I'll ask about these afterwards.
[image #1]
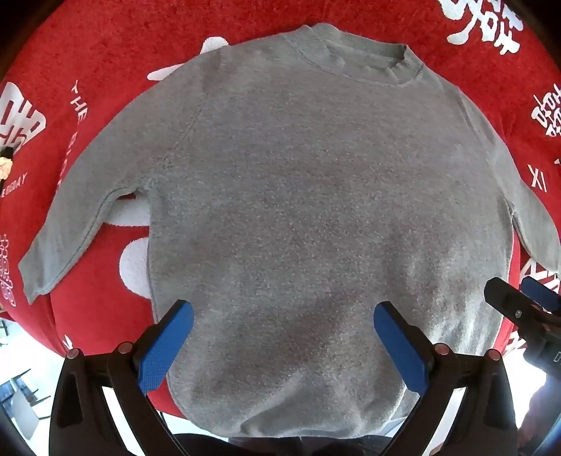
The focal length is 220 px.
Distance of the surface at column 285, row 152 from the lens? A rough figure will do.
143 millimetres
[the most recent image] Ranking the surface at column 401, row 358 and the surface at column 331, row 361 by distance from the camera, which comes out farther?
the surface at column 331, row 361
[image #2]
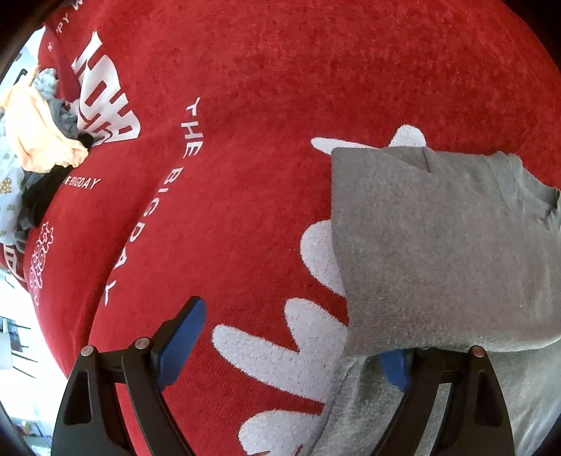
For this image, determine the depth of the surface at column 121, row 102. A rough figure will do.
231 millimetres
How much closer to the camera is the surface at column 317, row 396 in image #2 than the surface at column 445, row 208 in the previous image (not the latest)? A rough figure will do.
41 millimetres
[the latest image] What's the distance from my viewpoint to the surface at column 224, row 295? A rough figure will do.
142 millimetres
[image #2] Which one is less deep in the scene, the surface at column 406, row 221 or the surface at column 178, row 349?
the surface at column 178, row 349
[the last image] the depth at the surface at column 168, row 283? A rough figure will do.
159 millimetres
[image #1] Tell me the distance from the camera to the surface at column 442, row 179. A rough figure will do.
141 millimetres
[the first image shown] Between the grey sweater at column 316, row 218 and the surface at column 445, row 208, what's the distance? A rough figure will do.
111 millimetres
